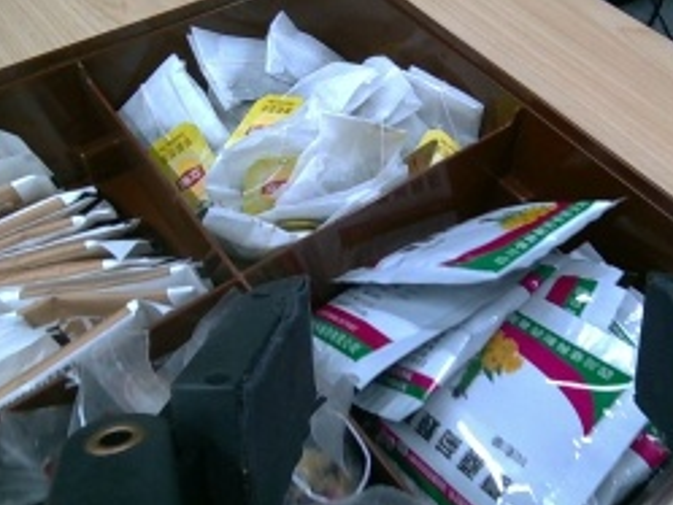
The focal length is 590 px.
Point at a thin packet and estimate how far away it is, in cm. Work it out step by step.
Location: (493, 247)
Endpoints: (368, 283), (606, 210)
Span in the image = √((606 - 368)² + (283 - 210)²) = 249 px
True span ≈ 8.4 cm
Distance = focal length × true span / span in the image = 590 × 8.4 / 249 = 19.9 cm
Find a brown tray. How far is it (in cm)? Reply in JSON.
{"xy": [55, 95], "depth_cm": 22.9}
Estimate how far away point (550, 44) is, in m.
0.349
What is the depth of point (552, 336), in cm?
18.4
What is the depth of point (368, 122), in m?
0.218
